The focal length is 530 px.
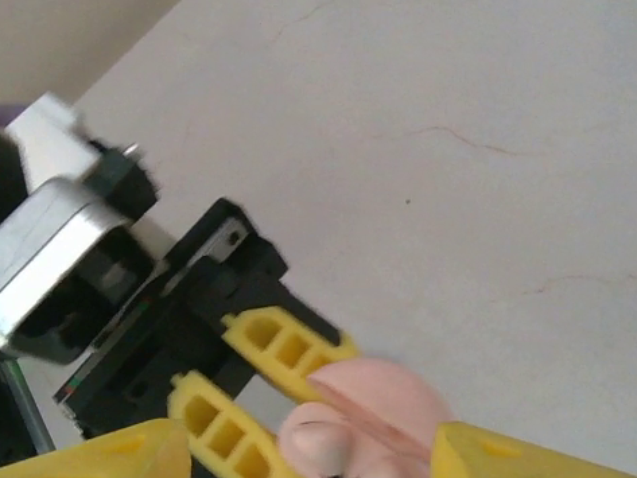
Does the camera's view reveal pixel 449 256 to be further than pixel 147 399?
Yes

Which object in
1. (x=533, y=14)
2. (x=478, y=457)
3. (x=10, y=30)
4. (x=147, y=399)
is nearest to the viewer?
(x=478, y=457)

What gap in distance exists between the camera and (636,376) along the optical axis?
0.304 metres

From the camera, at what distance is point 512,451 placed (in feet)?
0.253

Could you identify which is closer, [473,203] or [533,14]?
[473,203]

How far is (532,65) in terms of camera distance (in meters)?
0.426

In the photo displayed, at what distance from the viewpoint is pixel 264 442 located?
15.8 cm

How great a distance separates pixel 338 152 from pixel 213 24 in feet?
0.870

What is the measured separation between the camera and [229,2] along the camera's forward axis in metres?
0.615

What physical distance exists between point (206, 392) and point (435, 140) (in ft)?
1.045

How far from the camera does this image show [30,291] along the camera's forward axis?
0.121 metres

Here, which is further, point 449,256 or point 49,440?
point 49,440

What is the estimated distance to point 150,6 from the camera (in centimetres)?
70.3

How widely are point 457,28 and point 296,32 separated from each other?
0.539ft

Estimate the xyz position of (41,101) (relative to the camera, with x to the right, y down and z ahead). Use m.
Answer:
(-0.080, -0.040, 0.150)

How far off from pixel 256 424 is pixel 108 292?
0.060 meters

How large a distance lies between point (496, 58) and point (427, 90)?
6.0cm

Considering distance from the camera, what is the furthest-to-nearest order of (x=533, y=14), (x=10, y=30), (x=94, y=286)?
(x=10, y=30)
(x=533, y=14)
(x=94, y=286)

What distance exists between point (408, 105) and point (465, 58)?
0.203ft

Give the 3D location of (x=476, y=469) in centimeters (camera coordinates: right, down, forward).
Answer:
(2.2, 3.2, 7.2)

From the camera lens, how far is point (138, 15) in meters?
0.700

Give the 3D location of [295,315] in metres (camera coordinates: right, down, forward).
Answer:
(-0.008, 0.025, 0.174)

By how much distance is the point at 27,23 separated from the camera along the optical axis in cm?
61.9
